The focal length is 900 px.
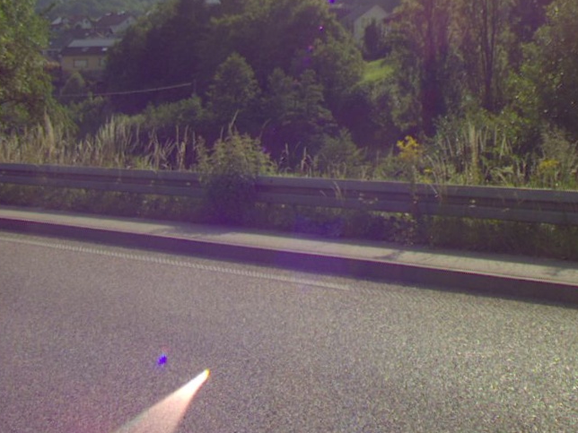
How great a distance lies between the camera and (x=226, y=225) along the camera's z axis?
419 inches

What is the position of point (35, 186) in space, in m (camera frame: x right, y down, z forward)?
(-3.65, -0.42, 12.94)

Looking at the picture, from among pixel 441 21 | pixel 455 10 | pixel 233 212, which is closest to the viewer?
pixel 233 212

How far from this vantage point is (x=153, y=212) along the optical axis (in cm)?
1140

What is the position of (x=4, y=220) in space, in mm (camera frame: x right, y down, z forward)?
(-3482, 45, 11052)

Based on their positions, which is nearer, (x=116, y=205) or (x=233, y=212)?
(x=233, y=212)

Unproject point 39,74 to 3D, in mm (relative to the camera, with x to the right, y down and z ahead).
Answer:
(-10124, -5596, 35848)

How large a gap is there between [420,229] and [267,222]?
2.03m

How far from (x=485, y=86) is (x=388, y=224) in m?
67.1

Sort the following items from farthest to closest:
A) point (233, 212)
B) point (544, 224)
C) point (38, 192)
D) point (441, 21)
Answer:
1. point (441, 21)
2. point (38, 192)
3. point (233, 212)
4. point (544, 224)

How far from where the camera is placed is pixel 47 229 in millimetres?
10120

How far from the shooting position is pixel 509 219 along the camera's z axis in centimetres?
848

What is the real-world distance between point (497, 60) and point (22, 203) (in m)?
66.2

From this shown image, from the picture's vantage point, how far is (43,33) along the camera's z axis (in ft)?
112

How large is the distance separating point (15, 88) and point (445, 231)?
28334mm

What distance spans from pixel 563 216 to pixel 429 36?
237 feet

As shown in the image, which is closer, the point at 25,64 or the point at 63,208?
the point at 63,208

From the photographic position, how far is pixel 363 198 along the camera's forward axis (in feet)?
31.4

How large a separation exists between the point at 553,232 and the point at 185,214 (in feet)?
15.3

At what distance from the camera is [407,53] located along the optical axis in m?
78.9

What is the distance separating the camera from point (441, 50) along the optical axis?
77649 millimetres

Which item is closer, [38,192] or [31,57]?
[38,192]

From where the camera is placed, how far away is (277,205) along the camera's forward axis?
10.3 meters
